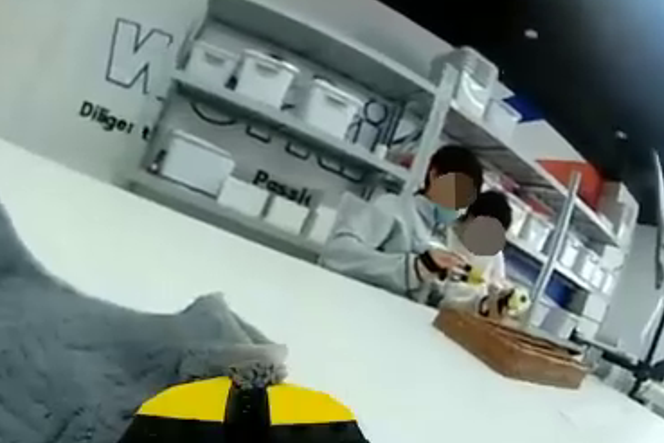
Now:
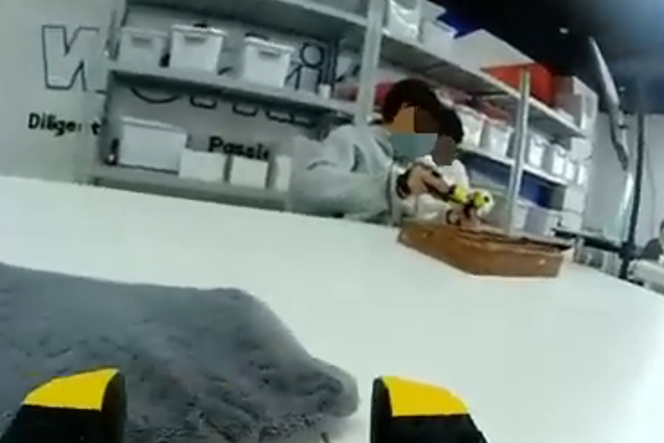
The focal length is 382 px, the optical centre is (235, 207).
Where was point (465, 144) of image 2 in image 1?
[507, 234]
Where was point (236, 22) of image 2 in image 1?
[310, 62]
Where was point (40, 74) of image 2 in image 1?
[103, 65]
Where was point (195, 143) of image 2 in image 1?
[241, 172]
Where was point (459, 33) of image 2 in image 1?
[523, 119]
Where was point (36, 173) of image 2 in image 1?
[77, 162]
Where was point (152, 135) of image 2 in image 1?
[200, 155]
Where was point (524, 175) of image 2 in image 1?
[553, 274]
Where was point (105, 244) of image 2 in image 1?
[142, 265]
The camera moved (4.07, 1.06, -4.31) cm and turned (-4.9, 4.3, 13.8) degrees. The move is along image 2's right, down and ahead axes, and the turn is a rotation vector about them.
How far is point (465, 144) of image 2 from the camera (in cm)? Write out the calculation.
Match in image 1: (507, 234)
Lens distortion: too large to triangulate
Depth by eye ≈ 229.1 cm
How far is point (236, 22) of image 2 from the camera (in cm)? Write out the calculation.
Match in image 1: (310, 62)
Lens distortion: too large to triangulate
Depth by eye ≈ 244.5 cm
